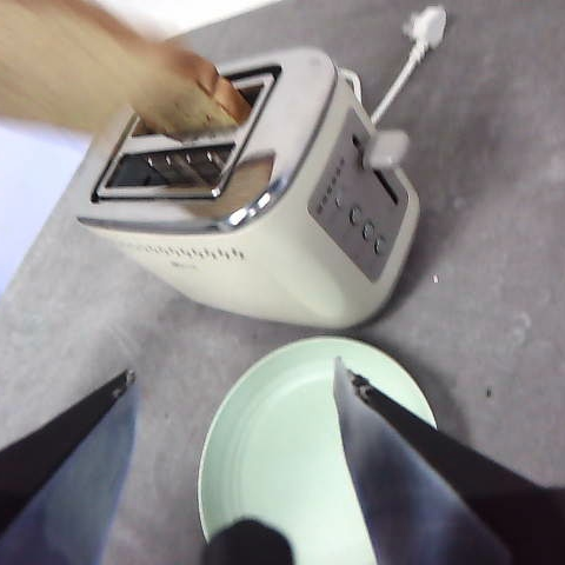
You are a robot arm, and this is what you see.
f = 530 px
Q: Estimate how much forward motion is left before the fingertips draw even with the plate at (306, 453). (Unit: metres)
A: about 0.218 m
Q: side-to-side offset of the plate at (306, 453) from fingertips
(Unit: metres)
A: 0.052 m right
Q: How far is the plate at (306, 453) displaced vertically from the end effector's aim, in the end effector frame (metres)?
A: 0.200 m down
